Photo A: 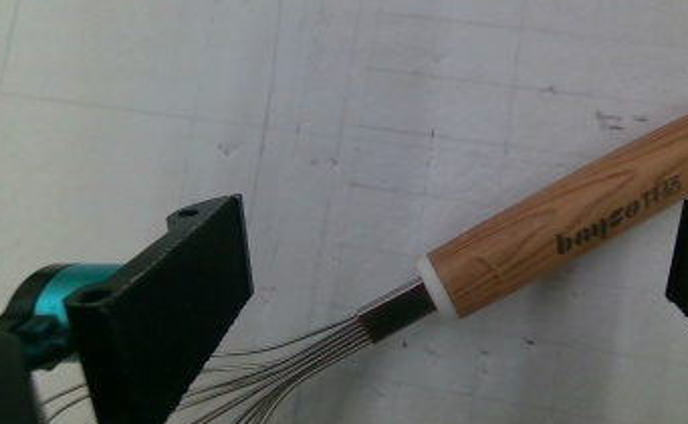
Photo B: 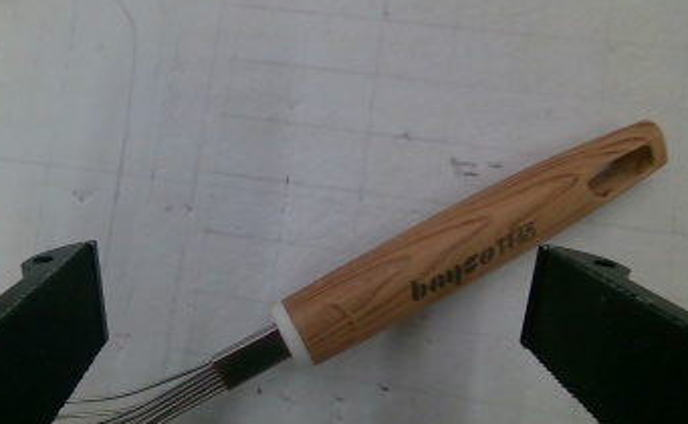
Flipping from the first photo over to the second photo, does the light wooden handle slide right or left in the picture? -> left
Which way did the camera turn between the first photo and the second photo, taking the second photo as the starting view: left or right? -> left
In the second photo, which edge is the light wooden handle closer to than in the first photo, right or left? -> left
